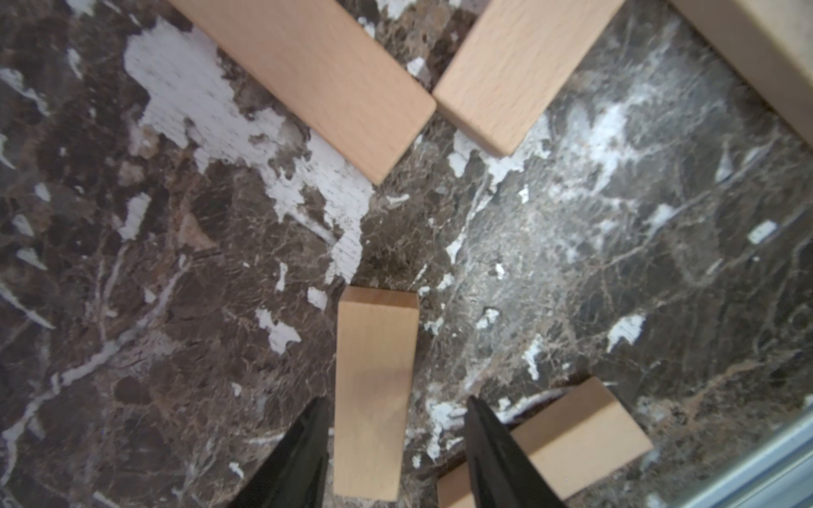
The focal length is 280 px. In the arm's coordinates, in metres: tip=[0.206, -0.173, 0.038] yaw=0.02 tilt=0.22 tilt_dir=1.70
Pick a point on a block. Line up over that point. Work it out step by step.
Block: at (377, 335)
Going straight down, the gripper lands at: (398, 385)
Offset right in the picture ≈ -0.008 m
Offset up in the picture ≈ 0.020 m
Picture right, in the arm's axes = (cos(yaw), sin(yaw)) = (cos(0.02), sin(0.02)) = (1.000, 0.020)
Picture up, in the arm's axes = (-sin(yaw), cos(yaw)) = (-0.020, 1.000)
Move = offset right * picture right + offset up * picture up = -0.008 * (1.000, 0.020) + 0.020 * (-0.020, 1.000) = (-0.008, 0.020) m
Target = tip + move = (0.206, -0.173) + (-0.008, 0.020) = (0.198, -0.153) m
Length of the move = sqrt((-0.008)^2 + 0.020^2) = 0.022 m
Lined up to begin with (within 0.02 m)? 0.022 >= 0.02, so no
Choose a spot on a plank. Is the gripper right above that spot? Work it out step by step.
Plank: at (300, 45)
Going straight down, the gripper lands at: (398, 385)
Offset right in the picture ≈ -0.026 m
Offset up in the picture ≈ 0.106 m
Picture right, in the arm's axes = (cos(yaw), sin(yaw)) = (cos(0.02), sin(0.02)) = (1.000, 0.020)
Picture up, in the arm's axes = (-sin(yaw), cos(yaw)) = (-0.020, 1.000)
Move = offset right * picture right + offset up * picture up = -0.026 * (1.000, 0.020) + 0.106 * (-0.020, 1.000) = (-0.028, 0.105) m
Target = tip + move = (0.206, -0.173) + (-0.028, 0.105) = (0.178, -0.068) m
Length of the move = sqrt((-0.028)^2 + 0.105^2) = 0.109 m
Lined up (within 0.02 m)? 0.109 >= 0.02, so no
